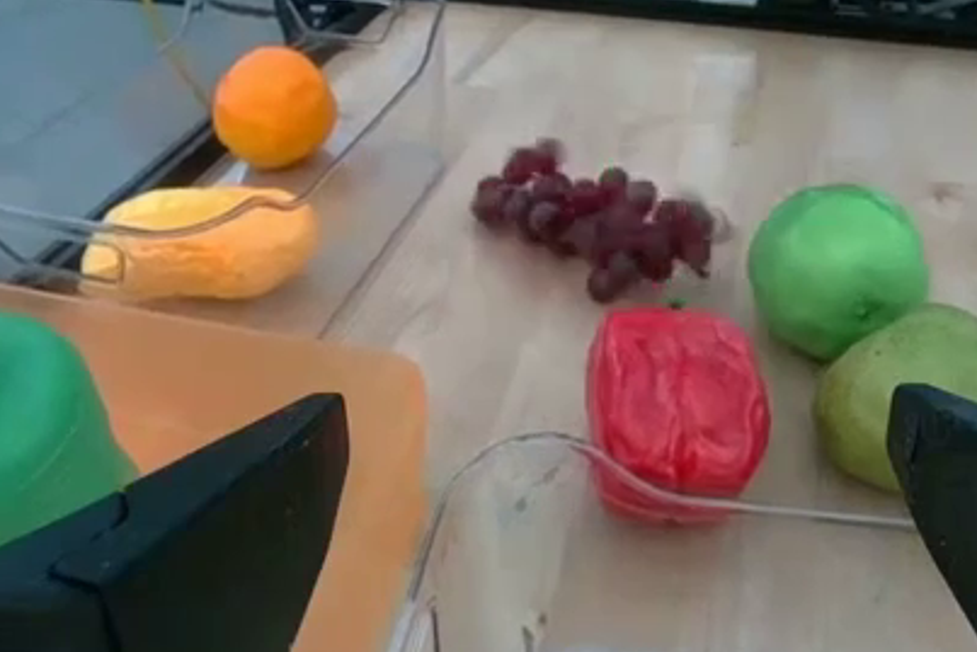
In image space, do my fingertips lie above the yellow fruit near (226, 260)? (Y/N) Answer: N
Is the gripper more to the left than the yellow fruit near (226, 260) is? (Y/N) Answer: N
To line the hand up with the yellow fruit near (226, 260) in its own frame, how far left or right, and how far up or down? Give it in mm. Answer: left 162 millimetres, then down 65 millimetres
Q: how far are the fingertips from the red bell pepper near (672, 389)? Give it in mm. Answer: 181 millimetres
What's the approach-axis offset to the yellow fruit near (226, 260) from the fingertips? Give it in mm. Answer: 258 millimetres
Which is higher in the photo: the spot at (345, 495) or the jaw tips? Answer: the jaw tips
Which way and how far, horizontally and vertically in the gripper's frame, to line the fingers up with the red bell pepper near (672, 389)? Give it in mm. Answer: right 37 millimetres, then down 80 millimetres
